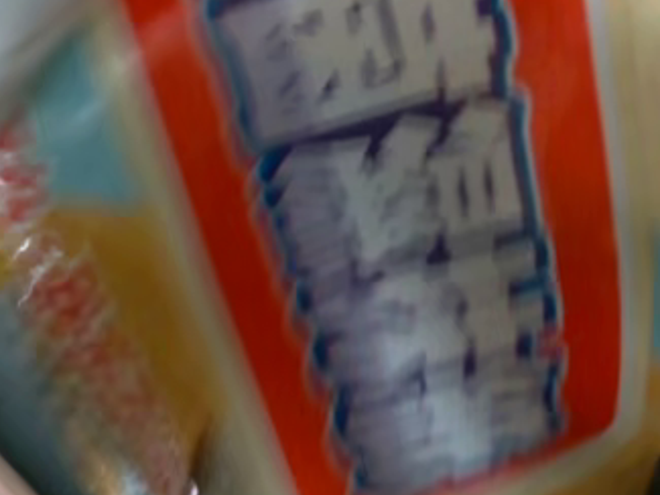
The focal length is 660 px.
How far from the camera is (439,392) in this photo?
79 mm

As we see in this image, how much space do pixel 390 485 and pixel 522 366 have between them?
23 mm

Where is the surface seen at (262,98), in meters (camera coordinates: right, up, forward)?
(-0.006, 0.014, 0.062)

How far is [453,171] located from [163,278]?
0.108ft

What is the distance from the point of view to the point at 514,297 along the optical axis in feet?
0.24

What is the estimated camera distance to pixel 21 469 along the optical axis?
0.13 m

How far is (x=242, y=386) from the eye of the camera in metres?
0.08

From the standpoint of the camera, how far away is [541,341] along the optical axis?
0.08 m

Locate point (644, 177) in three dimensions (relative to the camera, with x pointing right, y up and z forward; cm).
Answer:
(3.3, 0.7, 7.1)

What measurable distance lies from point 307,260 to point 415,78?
0.070 feet

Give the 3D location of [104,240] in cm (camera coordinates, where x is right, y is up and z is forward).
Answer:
(-2.4, 0.1, 7.0)

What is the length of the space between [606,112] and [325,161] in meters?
0.03

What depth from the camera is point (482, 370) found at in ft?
0.26

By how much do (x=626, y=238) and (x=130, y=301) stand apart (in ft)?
0.18

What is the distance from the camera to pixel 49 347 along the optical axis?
0.255 feet

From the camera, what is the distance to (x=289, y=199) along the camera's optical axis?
0.07 m

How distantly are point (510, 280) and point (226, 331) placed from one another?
0.105 feet

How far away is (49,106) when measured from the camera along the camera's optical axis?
6.2 cm
